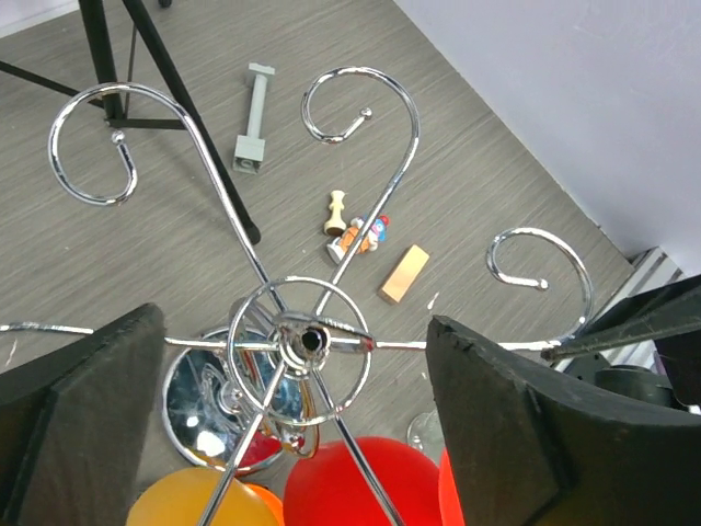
Is the separation between pixel (641,281) and the camera under 0.5 meters? Return a boolean.
false

Could you figure out which of pixel (618,452) and pixel (594,189) is farther away?
pixel (594,189)

Give me the depth of pixel (640,84).
0.608 meters

Which is nearest the camera out of pixel (558,232) and pixel (402,366)?
pixel (402,366)

What's the camera's distance to pixel (454,139)?
0.670 meters

Between pixel (594,189) and pixel (402,366), how far is it?
0.421 meters

